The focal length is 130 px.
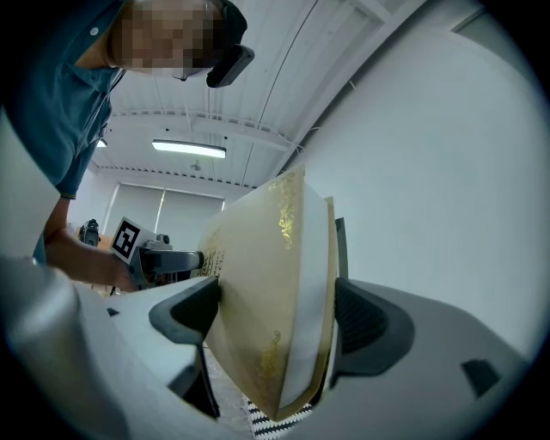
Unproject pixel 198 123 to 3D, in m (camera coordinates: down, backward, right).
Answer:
(-1.339, -1.395, -1.069)

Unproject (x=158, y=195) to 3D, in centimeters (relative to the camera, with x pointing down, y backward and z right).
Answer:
(-68.1, -282.5, -323.5)

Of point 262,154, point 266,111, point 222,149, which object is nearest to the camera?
point 266,111

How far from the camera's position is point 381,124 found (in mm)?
641

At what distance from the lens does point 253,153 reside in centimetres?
218.6

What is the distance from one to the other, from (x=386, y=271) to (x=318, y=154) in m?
1.346

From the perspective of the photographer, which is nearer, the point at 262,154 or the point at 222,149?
the point at 222,149

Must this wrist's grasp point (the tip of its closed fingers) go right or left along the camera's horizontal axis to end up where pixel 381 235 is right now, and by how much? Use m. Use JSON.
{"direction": "right", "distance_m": 0.622}

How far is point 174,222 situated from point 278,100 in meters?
3.497

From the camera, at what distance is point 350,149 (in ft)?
3.065

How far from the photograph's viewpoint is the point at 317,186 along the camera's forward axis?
4.421ft

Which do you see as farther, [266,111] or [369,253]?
[266,111]

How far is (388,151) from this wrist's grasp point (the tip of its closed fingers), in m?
1.006

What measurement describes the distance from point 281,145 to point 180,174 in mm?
2819

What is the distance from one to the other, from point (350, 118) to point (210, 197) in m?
3.449

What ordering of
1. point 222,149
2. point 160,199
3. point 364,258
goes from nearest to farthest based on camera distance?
point 364,258
point 222,149
point 160,199

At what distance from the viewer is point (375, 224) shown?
0.689 m

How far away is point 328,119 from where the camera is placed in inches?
48.12

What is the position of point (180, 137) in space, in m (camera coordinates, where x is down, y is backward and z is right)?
(-1.416, -1.719, -1.640)

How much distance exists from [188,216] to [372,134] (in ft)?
12.600

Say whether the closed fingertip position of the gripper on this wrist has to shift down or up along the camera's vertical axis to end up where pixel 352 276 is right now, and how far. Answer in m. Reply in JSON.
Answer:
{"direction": "down", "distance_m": 0.327}

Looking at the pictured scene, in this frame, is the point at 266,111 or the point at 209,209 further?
the point at 209,209

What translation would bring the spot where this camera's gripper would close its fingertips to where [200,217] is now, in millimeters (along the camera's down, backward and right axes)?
(-117, -3037, -1986)

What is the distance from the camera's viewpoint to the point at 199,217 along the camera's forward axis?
3.136m

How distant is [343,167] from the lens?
1.006 m

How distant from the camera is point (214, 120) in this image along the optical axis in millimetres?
1461

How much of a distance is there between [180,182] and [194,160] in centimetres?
106.5
